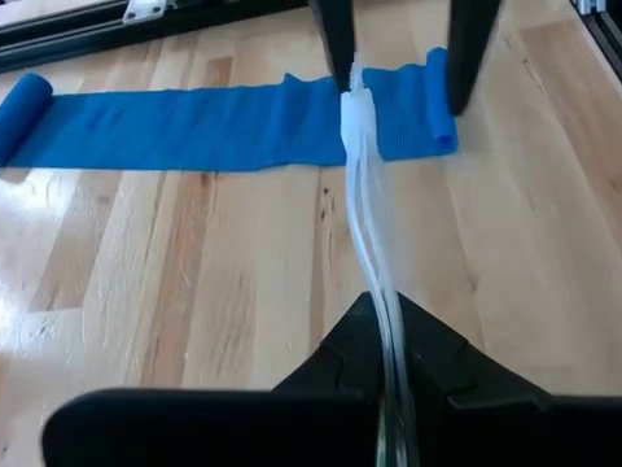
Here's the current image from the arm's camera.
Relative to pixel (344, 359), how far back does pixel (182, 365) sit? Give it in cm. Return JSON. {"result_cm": 19.3}
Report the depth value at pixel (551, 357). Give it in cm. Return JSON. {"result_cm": 21.0}
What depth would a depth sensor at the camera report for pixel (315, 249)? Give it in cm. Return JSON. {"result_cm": 28.2}
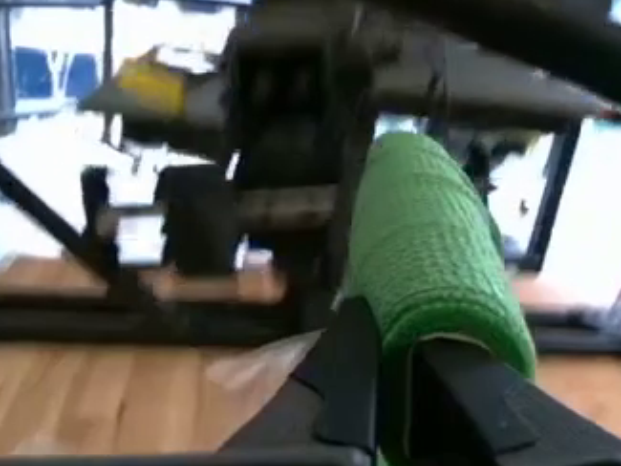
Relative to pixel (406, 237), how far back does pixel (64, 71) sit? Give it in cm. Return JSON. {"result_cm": 292.0}
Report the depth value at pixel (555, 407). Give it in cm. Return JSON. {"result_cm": 6.7}
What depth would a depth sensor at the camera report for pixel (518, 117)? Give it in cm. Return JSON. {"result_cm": 89.9}
